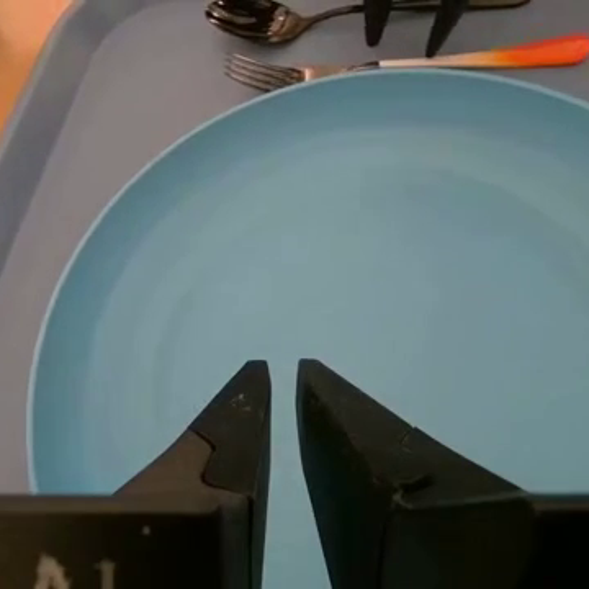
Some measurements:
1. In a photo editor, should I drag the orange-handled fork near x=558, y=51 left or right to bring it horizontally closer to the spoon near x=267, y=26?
left
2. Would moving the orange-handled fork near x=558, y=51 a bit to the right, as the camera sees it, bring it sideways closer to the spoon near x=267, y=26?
no
